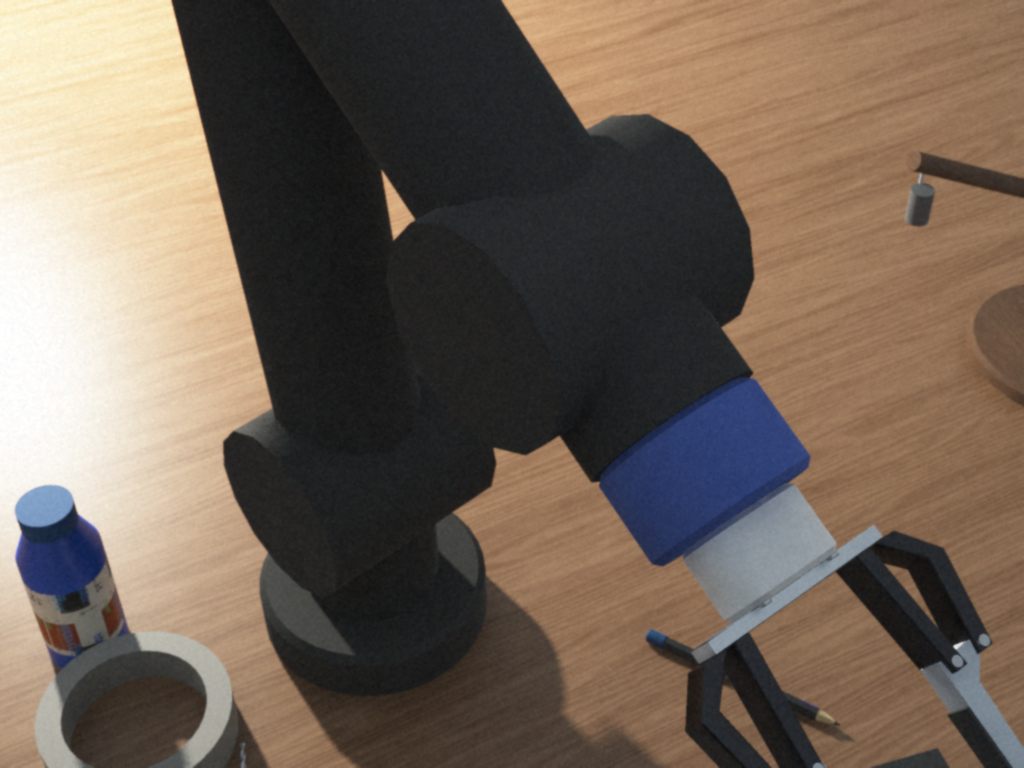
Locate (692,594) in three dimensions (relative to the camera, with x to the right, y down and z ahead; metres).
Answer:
(0.105, 0.123, 0.855)

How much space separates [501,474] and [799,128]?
0.466 m

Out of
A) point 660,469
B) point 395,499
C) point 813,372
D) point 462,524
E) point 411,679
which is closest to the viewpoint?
point 660,469

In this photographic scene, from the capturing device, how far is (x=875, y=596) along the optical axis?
552mm

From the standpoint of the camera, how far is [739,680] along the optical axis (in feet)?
1.735

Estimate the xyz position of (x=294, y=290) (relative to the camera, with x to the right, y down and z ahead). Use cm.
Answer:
(-9.8, -4.2, 66.0)

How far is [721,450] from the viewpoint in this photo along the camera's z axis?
20.50 inches

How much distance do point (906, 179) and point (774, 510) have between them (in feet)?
2.277

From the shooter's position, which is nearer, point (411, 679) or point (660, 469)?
point (660, 469)

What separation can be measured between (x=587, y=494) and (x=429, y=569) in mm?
149

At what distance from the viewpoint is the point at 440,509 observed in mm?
758

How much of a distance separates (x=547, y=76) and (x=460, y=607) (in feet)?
1.149

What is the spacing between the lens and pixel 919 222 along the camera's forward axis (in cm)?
85.1

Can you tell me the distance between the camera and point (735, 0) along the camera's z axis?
1383mm

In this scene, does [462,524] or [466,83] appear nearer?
[466,83]

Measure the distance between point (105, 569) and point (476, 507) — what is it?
230 mm

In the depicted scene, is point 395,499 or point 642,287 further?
point 395,499

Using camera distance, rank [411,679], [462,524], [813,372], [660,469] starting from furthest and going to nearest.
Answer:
[813,372] → [462,524] → [411,679] → [660,469]

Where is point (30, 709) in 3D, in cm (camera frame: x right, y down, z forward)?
(-26.3, 17.8, 80.2)

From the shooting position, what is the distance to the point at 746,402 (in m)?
0.532

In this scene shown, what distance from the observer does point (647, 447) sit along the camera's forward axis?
1.725ft

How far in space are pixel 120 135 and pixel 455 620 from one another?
0.617 meters

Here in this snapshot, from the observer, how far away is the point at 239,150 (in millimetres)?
622
